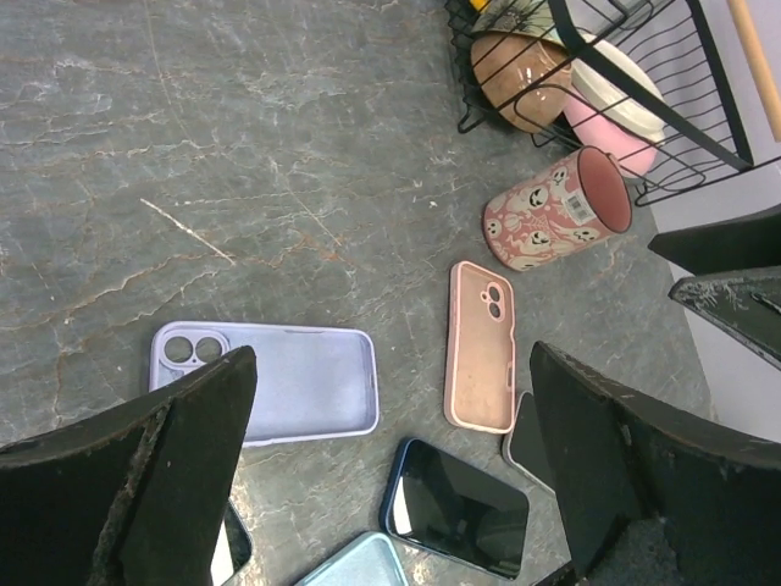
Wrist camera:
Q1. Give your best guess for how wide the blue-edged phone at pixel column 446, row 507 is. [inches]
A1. I'd put it at 2.7 inches.

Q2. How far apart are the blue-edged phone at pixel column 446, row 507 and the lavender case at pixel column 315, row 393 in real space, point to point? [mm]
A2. approx 135 millimetres

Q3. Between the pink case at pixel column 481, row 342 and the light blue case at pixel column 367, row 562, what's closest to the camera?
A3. Should be the light blue case.

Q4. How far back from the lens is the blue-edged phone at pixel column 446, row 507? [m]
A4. 0.362 metres from the camera.

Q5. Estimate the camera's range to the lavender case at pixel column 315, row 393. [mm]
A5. The lavender case at pixel column 315, row 393 sits about 334 millimetres away.

